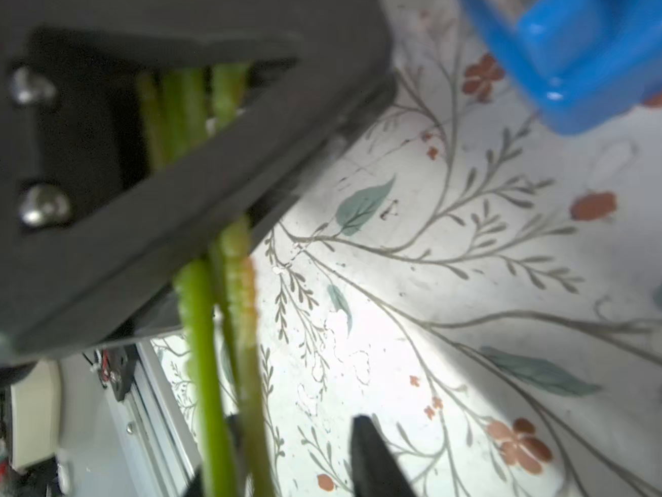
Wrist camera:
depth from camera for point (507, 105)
106 mm
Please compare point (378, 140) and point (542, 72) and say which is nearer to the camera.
point (542, 72)
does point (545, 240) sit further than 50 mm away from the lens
yes
